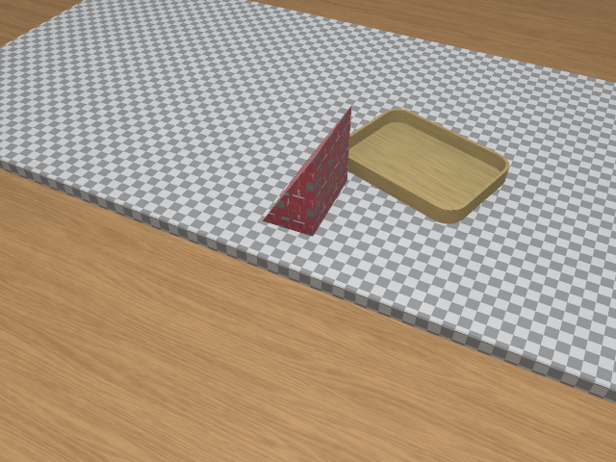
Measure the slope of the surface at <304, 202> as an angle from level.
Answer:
Roughly 90°.
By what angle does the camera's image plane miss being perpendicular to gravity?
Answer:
Roughly 46°.
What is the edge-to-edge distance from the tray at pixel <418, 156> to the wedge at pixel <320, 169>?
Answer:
Roughly 2.2 cm.
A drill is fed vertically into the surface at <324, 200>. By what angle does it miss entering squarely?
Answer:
Roughly 90°.
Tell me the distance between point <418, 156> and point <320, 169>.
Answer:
Roughly 28.7 cm.
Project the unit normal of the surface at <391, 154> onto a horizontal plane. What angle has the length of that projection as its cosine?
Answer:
Roughly 90°.
